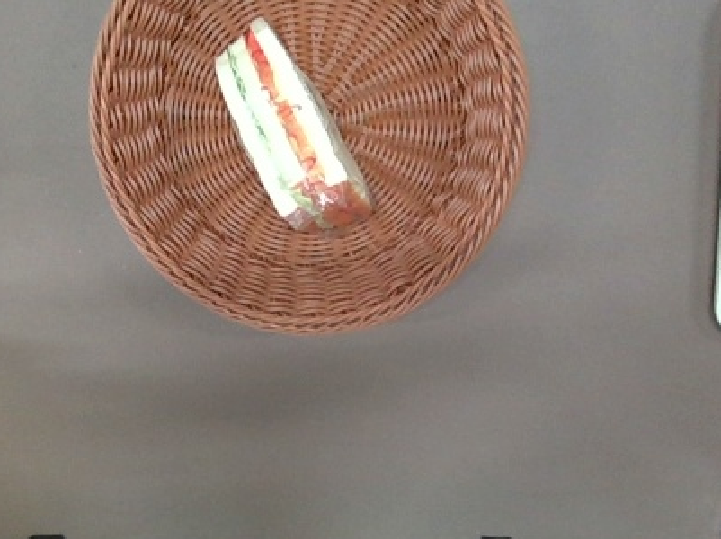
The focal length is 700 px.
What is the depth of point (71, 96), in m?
0.518
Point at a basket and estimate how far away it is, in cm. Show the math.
Location: (383, 8)
Edge pixels: (90, 108), (525, 108)
Apparent span = 525 - 90 = 435 px
Actual span: about 28.9 cm
Depth = focal length * actual span / apparent span = 700 * 28.9 / 435 = 46.5 cm
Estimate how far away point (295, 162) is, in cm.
41.0
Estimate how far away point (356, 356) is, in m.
0.572
